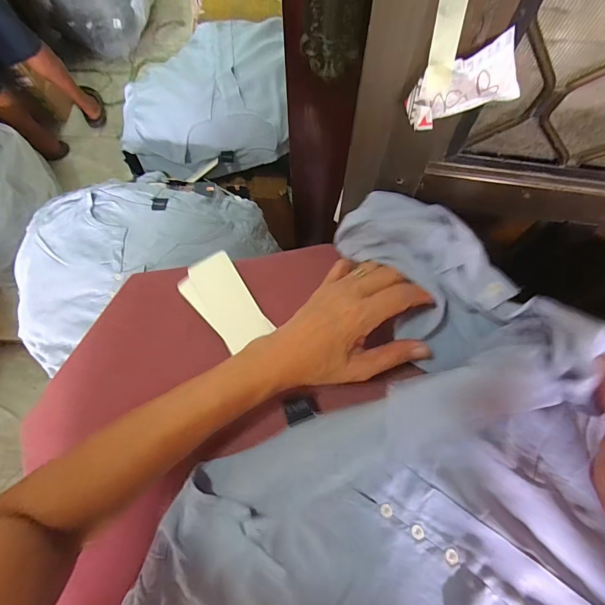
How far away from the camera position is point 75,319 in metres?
0.568

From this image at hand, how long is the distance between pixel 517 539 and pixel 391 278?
237 millimetres

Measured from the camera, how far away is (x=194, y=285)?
37.6 centimetres

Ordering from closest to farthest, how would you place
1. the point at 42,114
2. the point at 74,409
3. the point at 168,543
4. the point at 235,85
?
the point at 168,543, the point at 74,409, the point at 235,85, the point at 42,114

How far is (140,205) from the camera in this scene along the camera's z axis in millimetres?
604

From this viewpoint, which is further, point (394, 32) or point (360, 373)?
point (360, 373)

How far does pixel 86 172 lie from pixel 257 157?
109.8 centimetres

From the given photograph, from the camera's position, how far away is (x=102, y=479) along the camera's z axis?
246mm

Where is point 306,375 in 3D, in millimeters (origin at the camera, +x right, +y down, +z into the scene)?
(3, 57, 280)

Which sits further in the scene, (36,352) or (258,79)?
(258,79)

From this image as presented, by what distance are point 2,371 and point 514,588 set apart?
1.554 m

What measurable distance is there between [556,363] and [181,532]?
12.39 inches

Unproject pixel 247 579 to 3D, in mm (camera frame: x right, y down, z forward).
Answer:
(-46, 228, 293)

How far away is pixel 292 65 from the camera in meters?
0.461

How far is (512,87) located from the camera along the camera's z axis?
0.610ft

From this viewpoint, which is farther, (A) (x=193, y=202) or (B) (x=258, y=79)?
(B) (x=258, y=79)

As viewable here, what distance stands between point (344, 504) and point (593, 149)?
319mm

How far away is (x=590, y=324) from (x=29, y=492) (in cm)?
38.8

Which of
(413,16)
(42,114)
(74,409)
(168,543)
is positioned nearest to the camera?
(413,16)

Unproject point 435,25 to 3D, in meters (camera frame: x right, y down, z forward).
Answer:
(0.063, -0.131, 0.168)

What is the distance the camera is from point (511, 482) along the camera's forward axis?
302 millimetres

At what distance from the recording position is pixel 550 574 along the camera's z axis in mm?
280

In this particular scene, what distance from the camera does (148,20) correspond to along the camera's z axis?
174.4 centimetres
